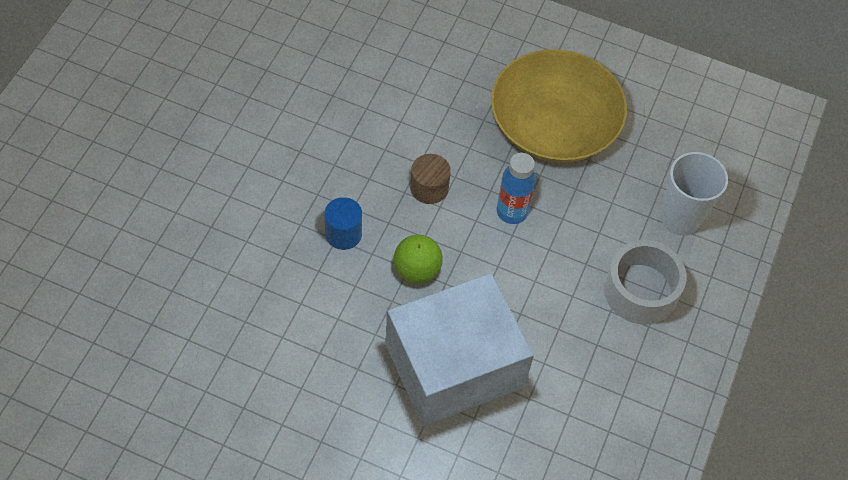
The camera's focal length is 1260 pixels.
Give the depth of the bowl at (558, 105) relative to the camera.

1.71 m

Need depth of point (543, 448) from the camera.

1.47 m

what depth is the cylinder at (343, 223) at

1.55 m

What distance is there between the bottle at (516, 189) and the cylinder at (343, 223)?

0.22 m

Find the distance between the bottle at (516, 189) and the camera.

1.55 m

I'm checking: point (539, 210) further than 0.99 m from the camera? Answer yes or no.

yes

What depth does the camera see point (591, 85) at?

1.71 m

